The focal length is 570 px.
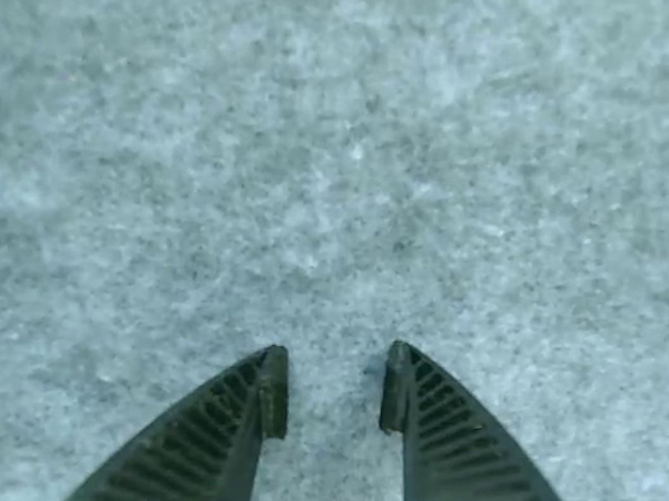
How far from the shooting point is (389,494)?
0.127 metres

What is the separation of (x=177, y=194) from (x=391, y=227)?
1.75 inches

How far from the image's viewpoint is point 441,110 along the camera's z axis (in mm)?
118

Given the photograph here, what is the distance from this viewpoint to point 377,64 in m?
0.116

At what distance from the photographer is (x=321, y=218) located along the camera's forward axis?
0.118 metres

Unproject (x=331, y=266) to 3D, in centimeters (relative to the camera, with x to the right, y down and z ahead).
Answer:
(-0.1, 0.3, 11.9)

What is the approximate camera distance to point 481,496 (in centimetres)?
8.2

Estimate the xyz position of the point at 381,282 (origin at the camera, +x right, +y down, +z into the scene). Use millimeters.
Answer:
(10, 7, 121)

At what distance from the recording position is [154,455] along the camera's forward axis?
86 mm

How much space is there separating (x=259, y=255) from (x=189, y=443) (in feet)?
0.135

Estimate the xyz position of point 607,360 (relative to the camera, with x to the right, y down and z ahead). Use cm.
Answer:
(6.1, 2.5, 13.0)

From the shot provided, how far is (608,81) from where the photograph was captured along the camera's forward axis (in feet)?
0.394

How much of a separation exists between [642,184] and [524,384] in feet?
0.164

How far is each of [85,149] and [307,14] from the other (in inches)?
2.02

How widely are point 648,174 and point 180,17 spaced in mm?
102

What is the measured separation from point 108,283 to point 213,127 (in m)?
0.038

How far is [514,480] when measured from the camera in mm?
85

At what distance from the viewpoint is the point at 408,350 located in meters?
0.117
